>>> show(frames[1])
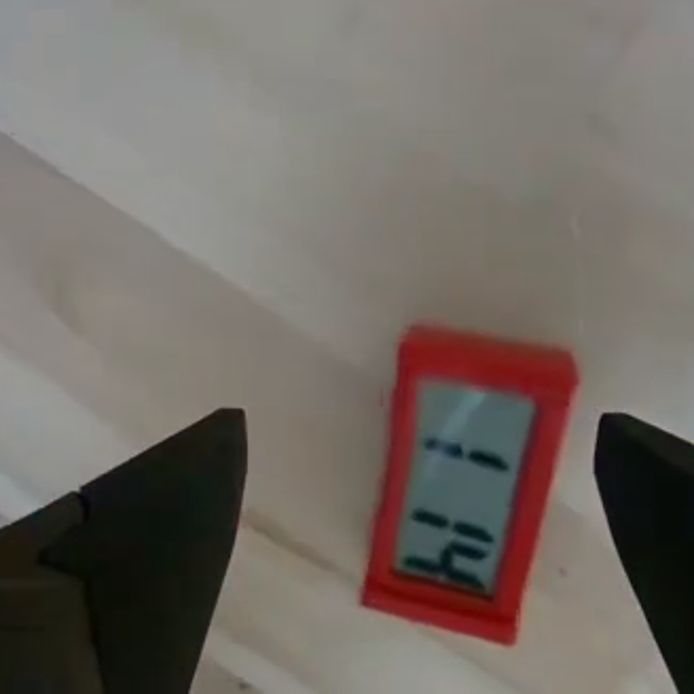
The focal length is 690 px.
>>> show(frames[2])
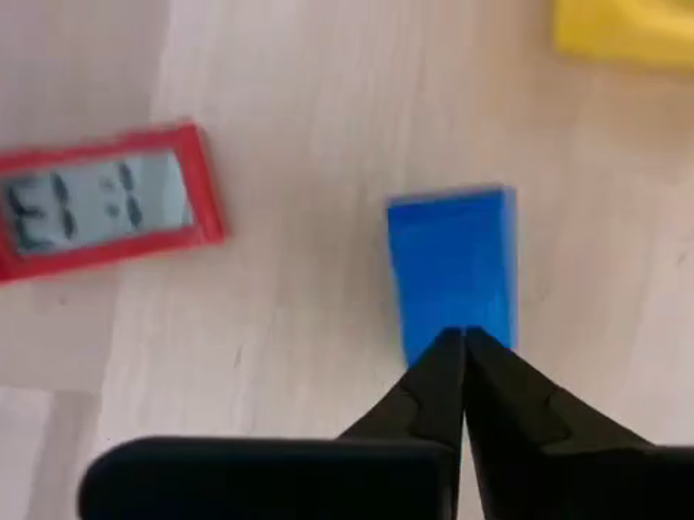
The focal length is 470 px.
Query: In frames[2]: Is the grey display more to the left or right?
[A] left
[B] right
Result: [A]
